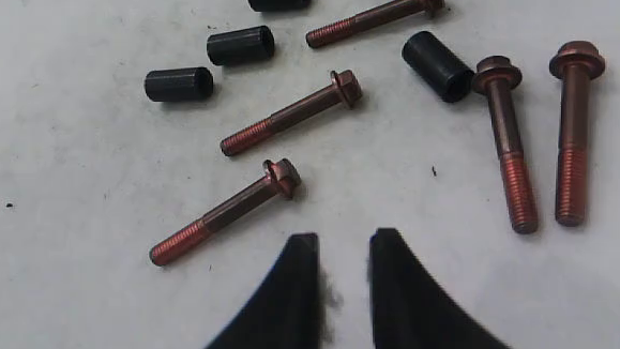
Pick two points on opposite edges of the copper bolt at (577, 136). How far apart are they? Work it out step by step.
True size ≈ 7.4 cm
Opposite edges: (577, 41), (577, 225)
Size in pixels = 225 − 41 = 184 px
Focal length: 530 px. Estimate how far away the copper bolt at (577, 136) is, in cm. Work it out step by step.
Depth = focal length × true size ÷ size in pixels = 530 × 7.4 ÷ 184 = 21.3 cm
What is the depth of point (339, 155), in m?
0.247
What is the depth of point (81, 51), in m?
0.360
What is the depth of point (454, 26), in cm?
27.7
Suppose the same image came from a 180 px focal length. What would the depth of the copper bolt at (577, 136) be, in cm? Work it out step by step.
Depth = focal length × true size ÷ size in pixels = 180 × 7.4 ÷ 184 = 7.2 cm
